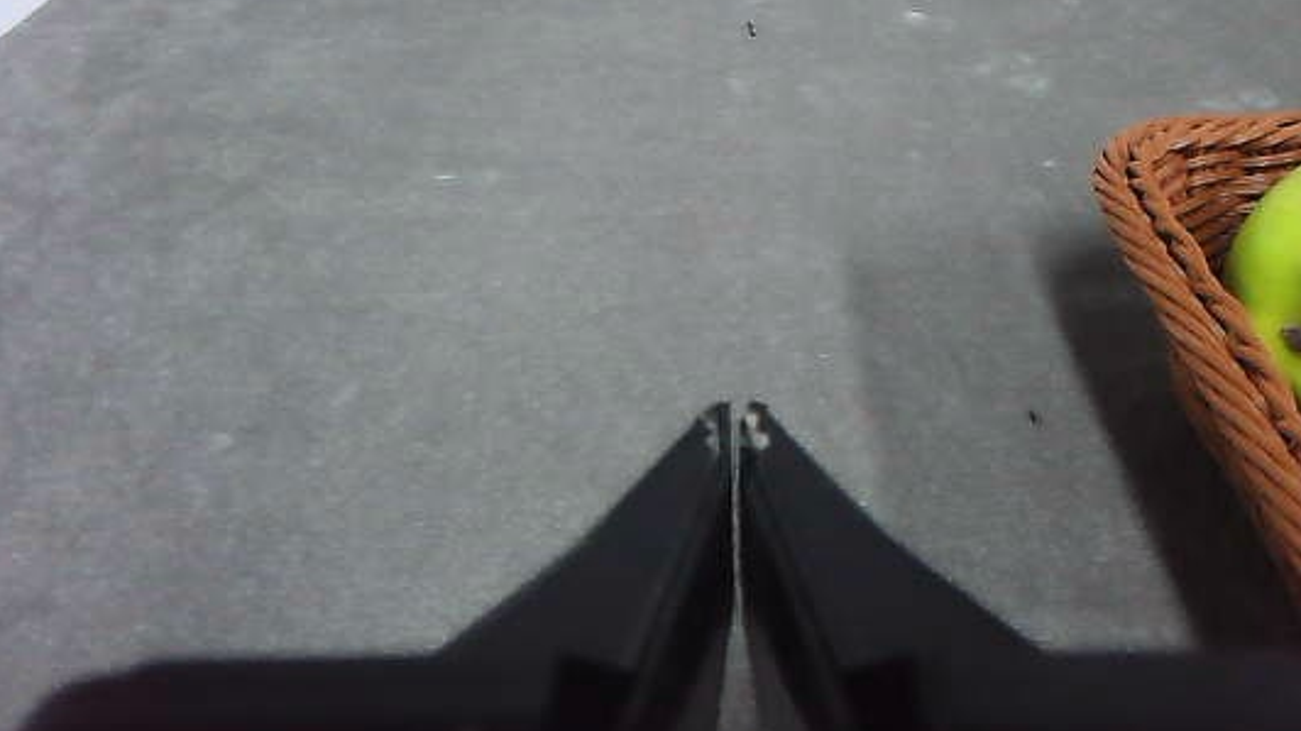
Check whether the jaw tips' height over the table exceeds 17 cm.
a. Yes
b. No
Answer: b
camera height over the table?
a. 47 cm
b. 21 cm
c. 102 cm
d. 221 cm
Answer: b
